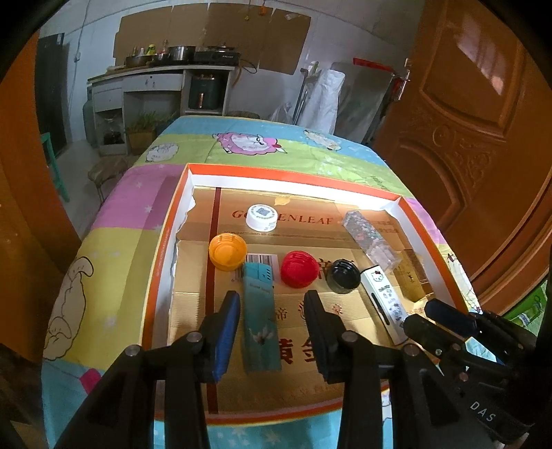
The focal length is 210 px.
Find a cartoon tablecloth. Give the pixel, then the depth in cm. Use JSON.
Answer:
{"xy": [241, 142], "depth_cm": 34.9}

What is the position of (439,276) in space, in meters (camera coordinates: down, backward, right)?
(0.044, -0.201, 0.206)

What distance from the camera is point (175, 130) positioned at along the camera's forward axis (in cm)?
35.5

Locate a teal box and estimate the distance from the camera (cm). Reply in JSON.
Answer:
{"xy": [259, 311], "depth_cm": 13.7}

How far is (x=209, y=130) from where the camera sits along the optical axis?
37.0 centimetres

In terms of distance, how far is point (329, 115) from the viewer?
1.16m

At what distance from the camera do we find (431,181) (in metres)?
0.59

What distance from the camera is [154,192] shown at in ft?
0.70

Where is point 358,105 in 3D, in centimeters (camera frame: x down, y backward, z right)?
(-95.8, -119.1, 60.4)

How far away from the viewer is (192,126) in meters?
0.37

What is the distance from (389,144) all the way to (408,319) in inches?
38.99

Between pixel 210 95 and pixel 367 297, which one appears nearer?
pixel 367 297

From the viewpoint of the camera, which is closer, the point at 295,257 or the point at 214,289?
the point at 214,289

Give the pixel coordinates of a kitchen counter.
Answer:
(155, 76)

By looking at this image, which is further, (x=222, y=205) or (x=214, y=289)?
(x=222, y=205)

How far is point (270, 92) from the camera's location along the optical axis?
1.57 metres

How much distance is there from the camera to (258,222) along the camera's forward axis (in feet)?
0.65

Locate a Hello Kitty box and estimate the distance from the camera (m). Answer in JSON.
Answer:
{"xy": [385, 301], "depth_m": 0.164}

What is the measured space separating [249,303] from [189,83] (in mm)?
1649

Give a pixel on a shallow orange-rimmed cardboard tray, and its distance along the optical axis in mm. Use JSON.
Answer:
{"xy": [161, 248], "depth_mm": 138}

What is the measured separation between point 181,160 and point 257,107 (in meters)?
1.77

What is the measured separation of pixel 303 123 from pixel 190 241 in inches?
55.89

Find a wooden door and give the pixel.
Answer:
(466, 103)
